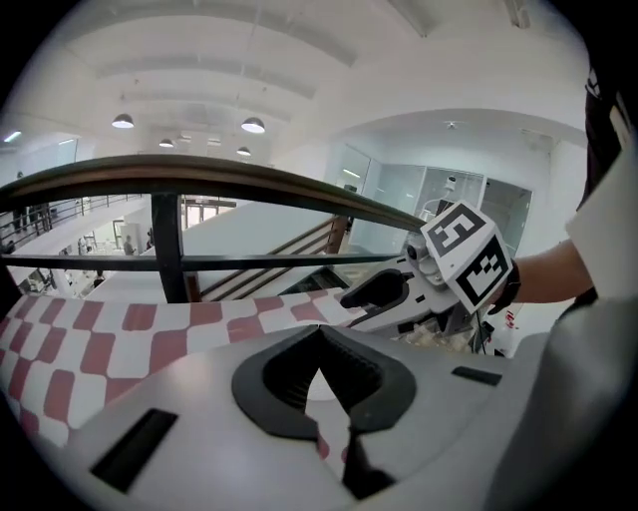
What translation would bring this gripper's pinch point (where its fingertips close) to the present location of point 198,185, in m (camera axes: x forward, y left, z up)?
(0.140, 0.260, 0.198)

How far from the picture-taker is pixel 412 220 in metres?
0.69

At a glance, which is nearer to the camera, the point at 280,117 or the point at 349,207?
the point at 349,207

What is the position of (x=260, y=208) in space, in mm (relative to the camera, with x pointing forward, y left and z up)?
(1749, 721, 568)

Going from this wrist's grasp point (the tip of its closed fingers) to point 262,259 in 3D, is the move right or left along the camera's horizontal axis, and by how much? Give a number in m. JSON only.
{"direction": "left", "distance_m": 0.191}

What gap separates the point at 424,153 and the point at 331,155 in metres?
2.15

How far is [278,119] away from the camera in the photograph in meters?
4.13

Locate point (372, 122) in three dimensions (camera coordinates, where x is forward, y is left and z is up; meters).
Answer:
(1.698, -0.771, 1.909)

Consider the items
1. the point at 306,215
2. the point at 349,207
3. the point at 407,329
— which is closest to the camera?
the point at 407,329

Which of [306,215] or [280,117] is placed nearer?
[306,215]

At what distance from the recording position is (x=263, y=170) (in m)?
0.31

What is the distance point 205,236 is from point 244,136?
20.268 ft

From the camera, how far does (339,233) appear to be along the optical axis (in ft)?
8.10

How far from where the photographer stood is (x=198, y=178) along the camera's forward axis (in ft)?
0.79

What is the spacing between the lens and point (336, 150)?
115.90 inches

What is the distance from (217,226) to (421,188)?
4092 millimetres

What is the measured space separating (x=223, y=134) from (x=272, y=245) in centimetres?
636.1

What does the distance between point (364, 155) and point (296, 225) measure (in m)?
3.12

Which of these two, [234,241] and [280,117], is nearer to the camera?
[234,241]

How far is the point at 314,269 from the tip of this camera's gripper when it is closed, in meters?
2.32

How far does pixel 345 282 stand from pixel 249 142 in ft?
23.10

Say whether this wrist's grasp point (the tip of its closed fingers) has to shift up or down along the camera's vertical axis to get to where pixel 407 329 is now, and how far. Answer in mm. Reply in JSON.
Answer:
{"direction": "down", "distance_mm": 40}

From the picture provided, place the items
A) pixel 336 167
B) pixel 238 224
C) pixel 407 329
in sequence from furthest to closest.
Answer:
1. pixel 336 167
2. pixel 238 224
3. pixel 407 329

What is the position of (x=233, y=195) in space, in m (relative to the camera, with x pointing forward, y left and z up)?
(0.306, 0.196, 0.135)

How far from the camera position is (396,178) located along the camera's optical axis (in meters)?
3.51

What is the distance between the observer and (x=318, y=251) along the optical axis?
2.35m

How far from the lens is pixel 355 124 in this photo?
2.00 metres
